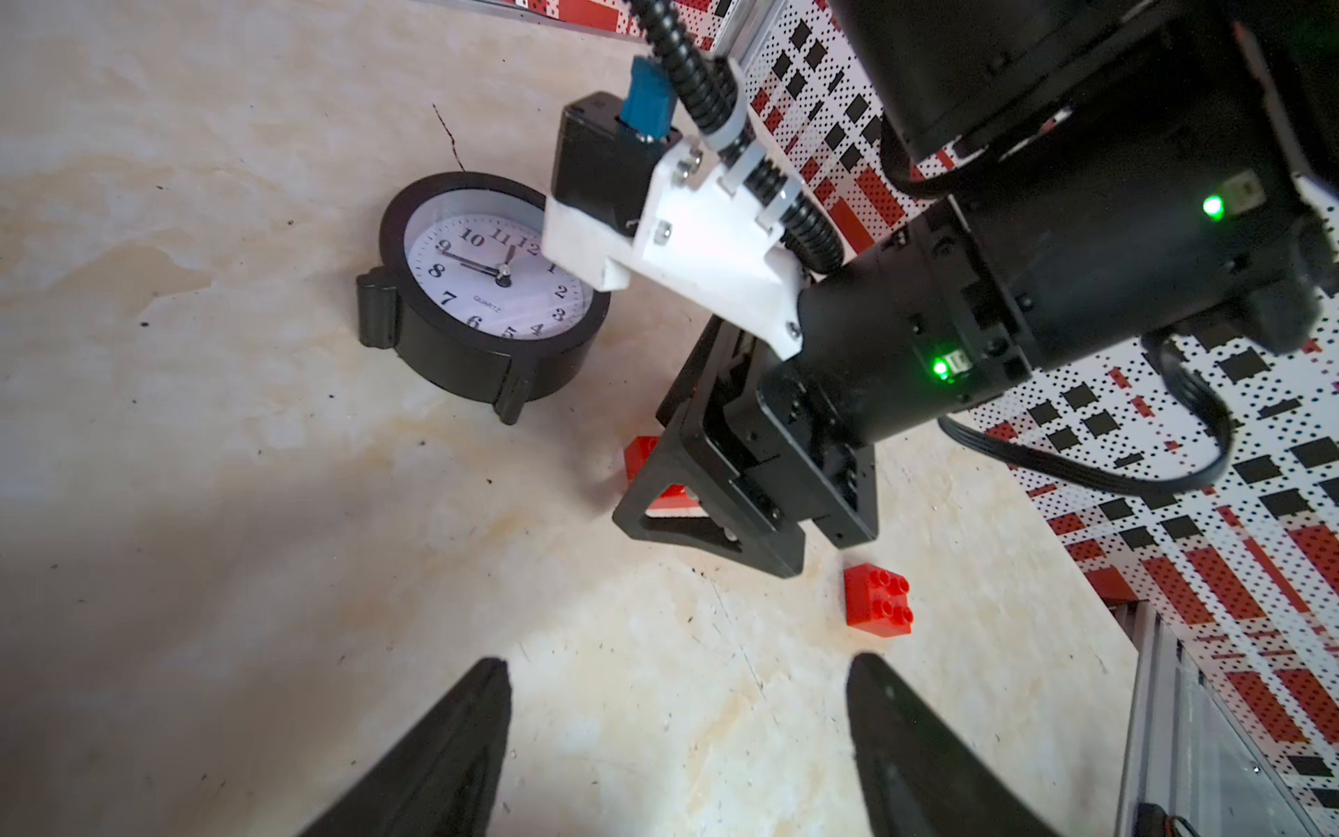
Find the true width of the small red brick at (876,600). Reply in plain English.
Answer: In reality, the small red brick at (876,600) is 3.7 centimeters wide.
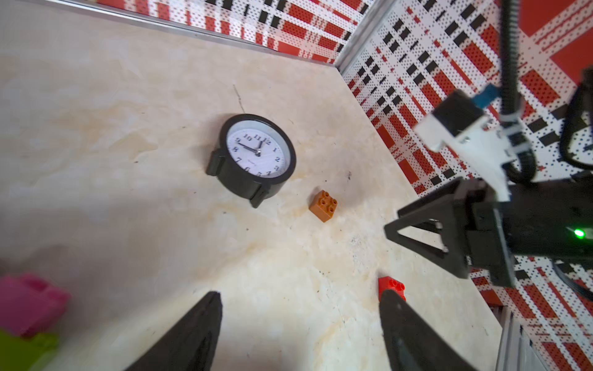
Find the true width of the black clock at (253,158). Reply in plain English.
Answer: In reality, the black clock at (253,158) is 9.5 centimeters wide.
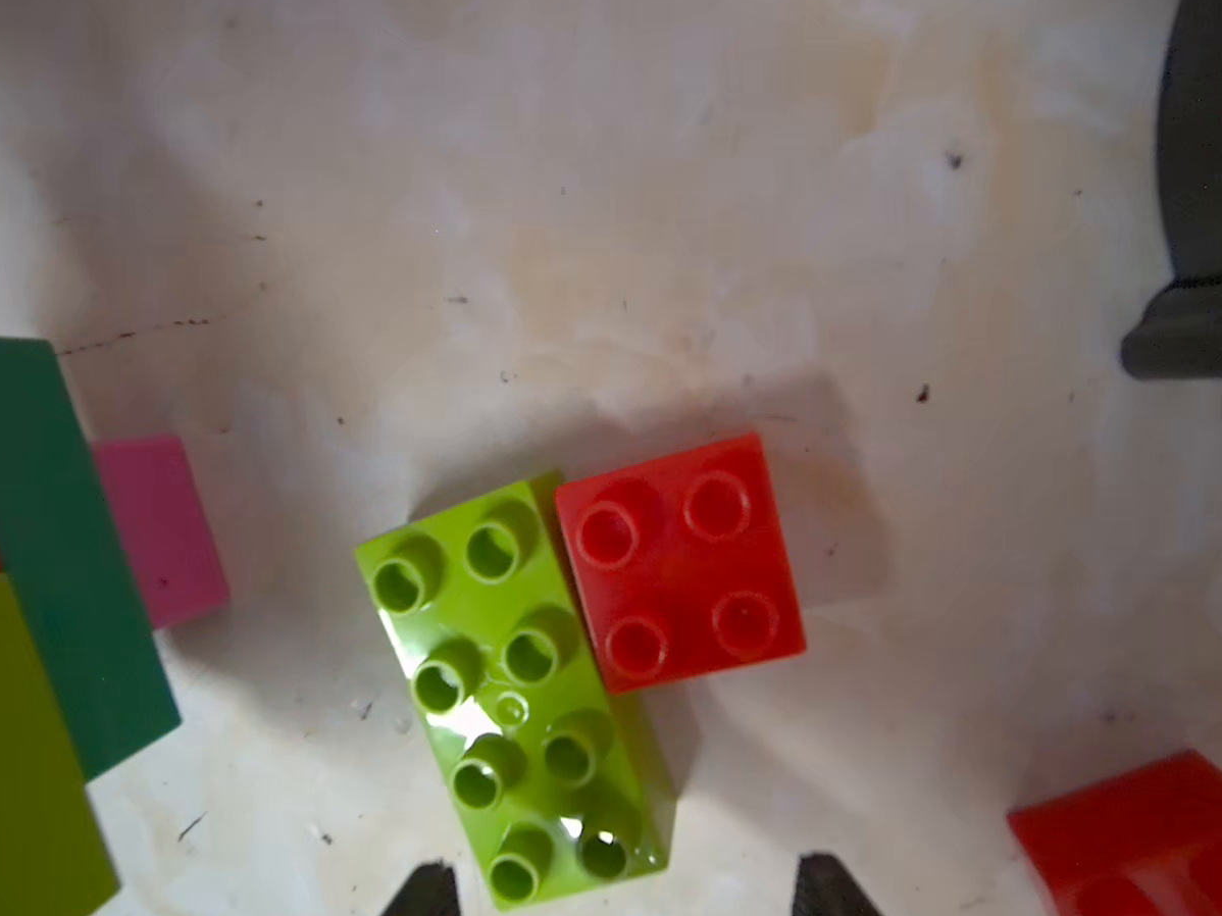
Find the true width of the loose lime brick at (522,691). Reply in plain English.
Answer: In reality, the loose lime brick at (522,691) is 3.1 centimeters wide.
